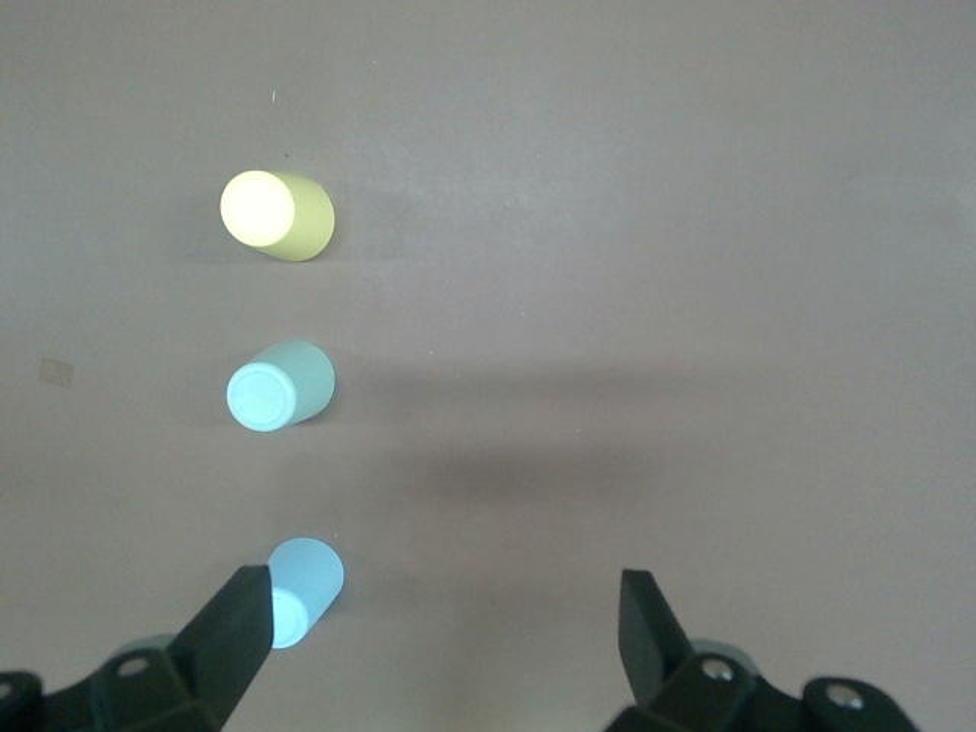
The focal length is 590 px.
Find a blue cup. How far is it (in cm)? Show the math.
Location: (285, 385)
Opposite edges: (263, 351), (297, 421)
Apparent size = √((297 − 263)² + (421 − 351)²) = 78 px
Real size ≈ 6.4 cm
Depth = focal length × real size ÷ apparent size = 590 × 6.4 ÷ 78 = 48.4 cm
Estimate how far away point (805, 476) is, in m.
0.56
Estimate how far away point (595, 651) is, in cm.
59.4
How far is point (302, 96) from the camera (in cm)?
50.9
